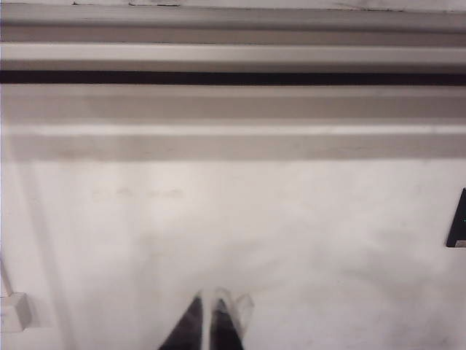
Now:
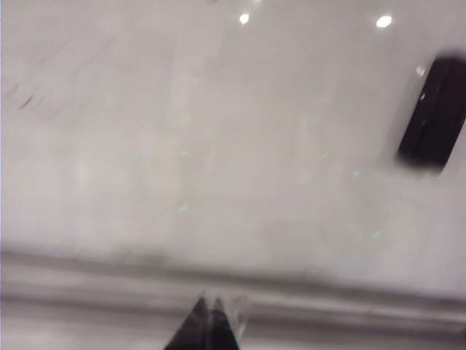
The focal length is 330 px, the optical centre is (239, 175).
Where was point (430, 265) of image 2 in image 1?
out of view
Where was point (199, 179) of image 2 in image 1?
out of view
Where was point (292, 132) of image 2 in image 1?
out of view
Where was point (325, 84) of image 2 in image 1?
out of view
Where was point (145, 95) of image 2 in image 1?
out of view
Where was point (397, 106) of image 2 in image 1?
out of view
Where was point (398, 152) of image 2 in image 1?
out of view
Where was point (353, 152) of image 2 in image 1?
out of view
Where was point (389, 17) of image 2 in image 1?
out of view
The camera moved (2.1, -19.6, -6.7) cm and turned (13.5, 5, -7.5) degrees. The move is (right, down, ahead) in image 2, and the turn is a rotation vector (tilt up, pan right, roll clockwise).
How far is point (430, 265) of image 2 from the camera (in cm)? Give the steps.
In image 1: out of view, so can't triangulate
Depth by eye: about 44.7 cm
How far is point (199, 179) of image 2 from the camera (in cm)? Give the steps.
In image 1: out of view, so can't triangulate
Depth by eye: about 38.6 cm
